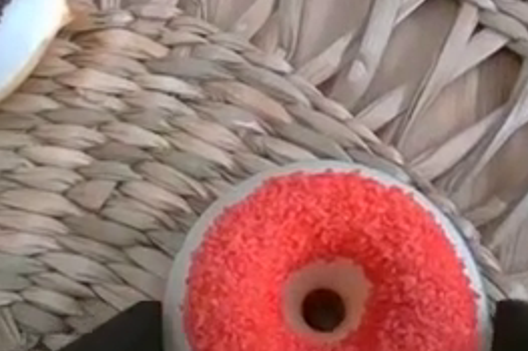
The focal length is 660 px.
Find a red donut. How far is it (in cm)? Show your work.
Pixel: (332, 329)
Endpoints: (183, 314), (476, 314)
Size in the image = 476 − 183 = 293 px
Actual size ≈ 4.2 cm
Distance from the camera = focal length × actual size ÷ size in the image = 660 × 4.2 ÷ 293 = 9.5 cm
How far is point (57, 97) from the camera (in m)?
0.122
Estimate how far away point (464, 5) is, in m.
0.127
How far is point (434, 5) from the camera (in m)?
0.127
